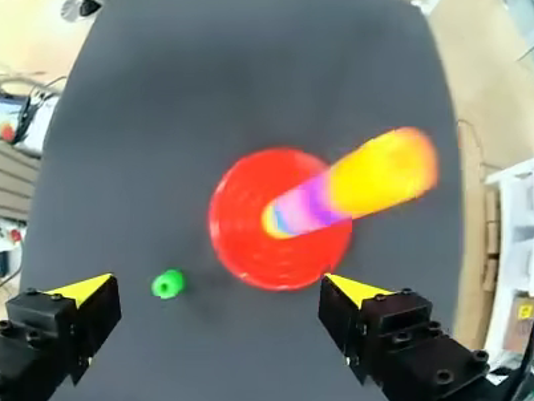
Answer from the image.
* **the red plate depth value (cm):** 31.2
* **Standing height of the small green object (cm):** 5.5
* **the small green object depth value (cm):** 27.6
